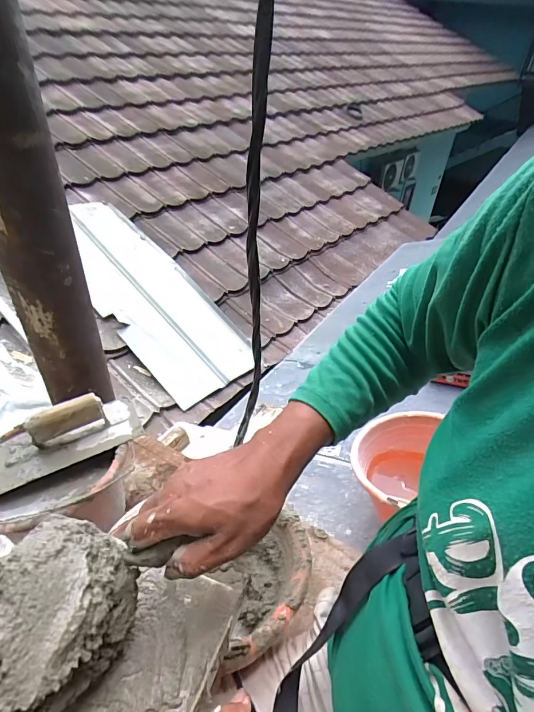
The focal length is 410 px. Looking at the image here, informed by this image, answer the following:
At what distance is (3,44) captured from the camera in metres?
0.486

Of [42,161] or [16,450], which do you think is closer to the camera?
[42,161]

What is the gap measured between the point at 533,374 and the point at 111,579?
12.14 inches

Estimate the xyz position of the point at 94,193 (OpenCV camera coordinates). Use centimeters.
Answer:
(-102.9, -96.4, 262.1)

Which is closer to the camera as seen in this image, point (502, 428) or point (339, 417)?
point (502, 428)

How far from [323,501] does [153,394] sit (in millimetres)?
1083

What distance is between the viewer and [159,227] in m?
2.509

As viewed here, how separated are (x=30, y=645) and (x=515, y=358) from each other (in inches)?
12.87

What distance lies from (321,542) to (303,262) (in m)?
2.299

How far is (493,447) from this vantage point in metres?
0.204

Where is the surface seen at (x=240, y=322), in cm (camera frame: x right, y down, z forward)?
(-14.2, -17.6, 229.6)

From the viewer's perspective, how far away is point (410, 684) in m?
0.230

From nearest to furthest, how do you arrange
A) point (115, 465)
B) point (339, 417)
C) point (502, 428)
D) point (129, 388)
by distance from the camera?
point (502, 428), point (339, 417), point (115, 465), point (129, 388)

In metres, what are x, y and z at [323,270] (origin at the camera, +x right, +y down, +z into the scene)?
(0.375, -0.556, 2.809)

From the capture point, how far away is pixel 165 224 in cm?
255.3

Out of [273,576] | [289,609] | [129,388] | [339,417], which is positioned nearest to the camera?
[339,417]

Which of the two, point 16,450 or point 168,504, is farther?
point 16,450

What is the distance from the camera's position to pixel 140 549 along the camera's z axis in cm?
32.1

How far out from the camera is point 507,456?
0.197 m

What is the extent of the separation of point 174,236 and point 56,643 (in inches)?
97.05

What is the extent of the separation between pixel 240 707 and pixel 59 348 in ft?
1.908

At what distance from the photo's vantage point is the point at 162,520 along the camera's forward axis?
1.005 ft

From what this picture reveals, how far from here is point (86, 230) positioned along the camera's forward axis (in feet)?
7.603
